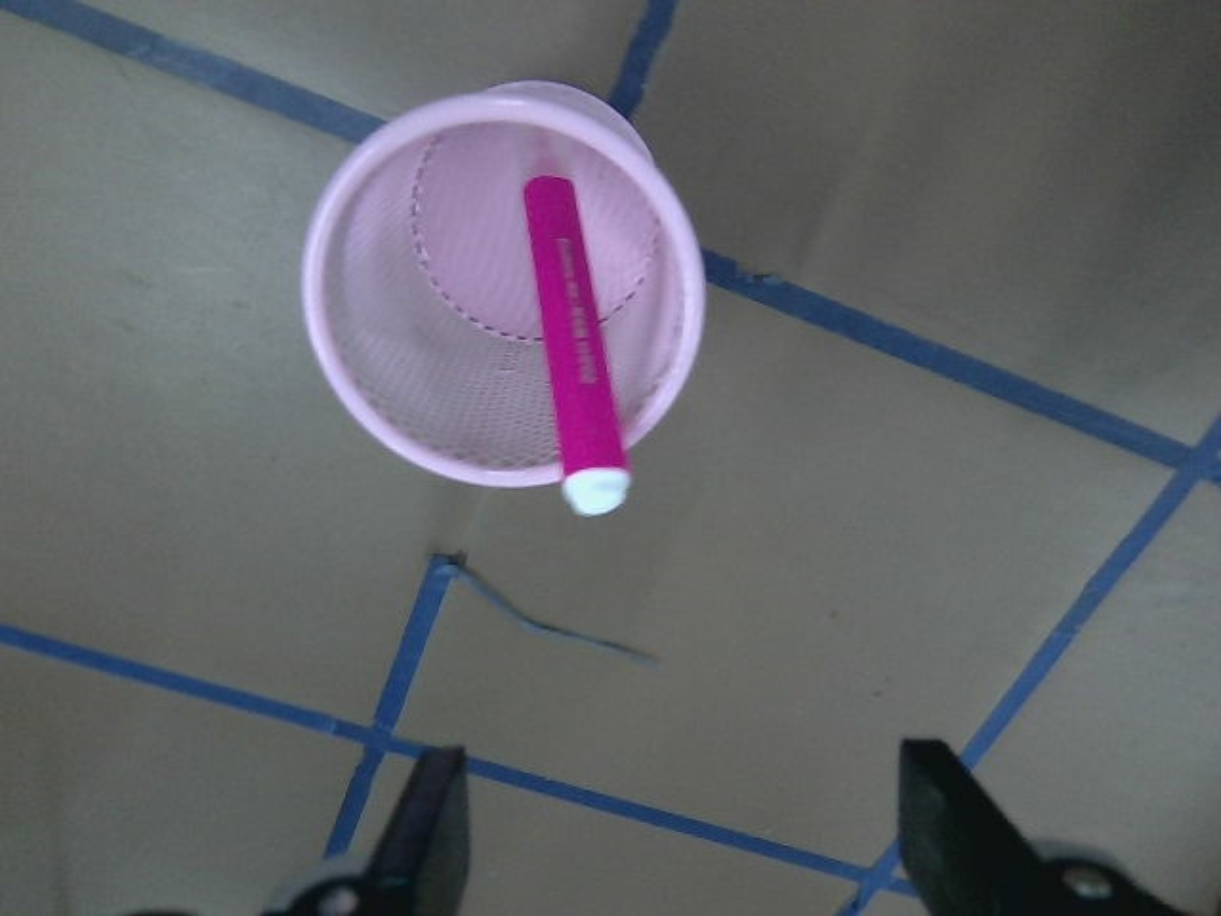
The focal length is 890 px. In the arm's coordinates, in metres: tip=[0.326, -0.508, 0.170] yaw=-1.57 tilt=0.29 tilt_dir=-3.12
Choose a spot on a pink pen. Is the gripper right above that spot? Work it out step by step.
Pink pen: at (586, 418)
Where the gripper would land: (644, 437)
Error right in the image ≈ -0.017 m
Error up in the image ≈ 0.049 m
Image right, in the arm's axes = (cos(yaw), sin(yaw)) = (cos(-1.57), sin(-1.57)) = (0.001, -1.000)
Image up, in the arm's axes = (-sin(yaw), cos(yaw)) = (1.000, 0.001)
Move = error right × image right + error up × image up = -0.017 × (0.001, -1.000) + 0.049 × (1.000, 0.001) = (0.049, 0.017) m
Goal = tip + move = (0.326, -0.508) + (0.049, 0.017) = (0.375, -0.491) m
Length of the move = √(0.049² + 0.017²) = 0.052 m
Lined up (within 0.02 m)? 0.052 ≥ 0.02, so no
